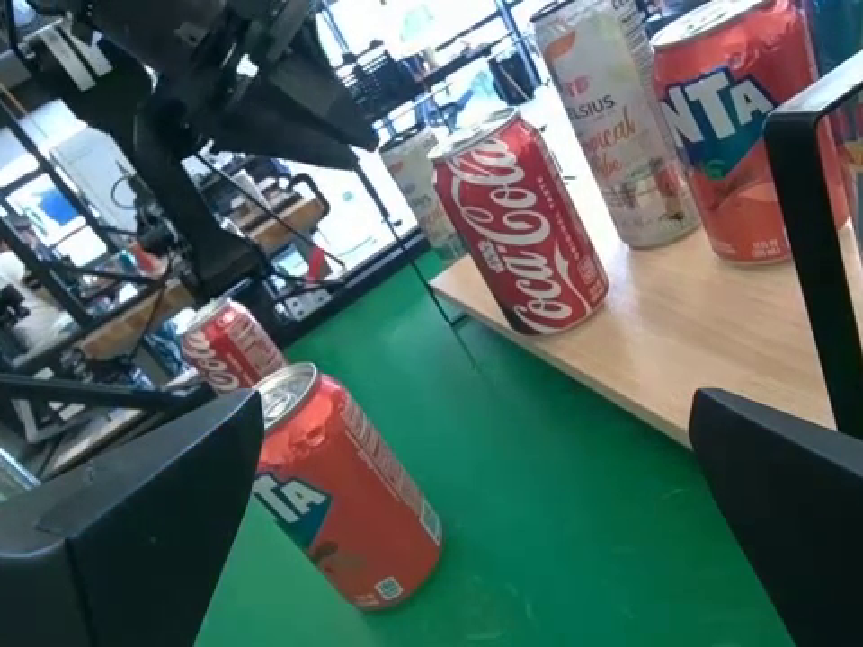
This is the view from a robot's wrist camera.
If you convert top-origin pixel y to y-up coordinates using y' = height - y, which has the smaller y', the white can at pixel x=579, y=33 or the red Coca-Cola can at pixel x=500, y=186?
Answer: The red Coca-Cola can.
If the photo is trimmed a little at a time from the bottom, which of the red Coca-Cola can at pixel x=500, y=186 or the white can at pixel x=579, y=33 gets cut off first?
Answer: The red Coca-Cola can.
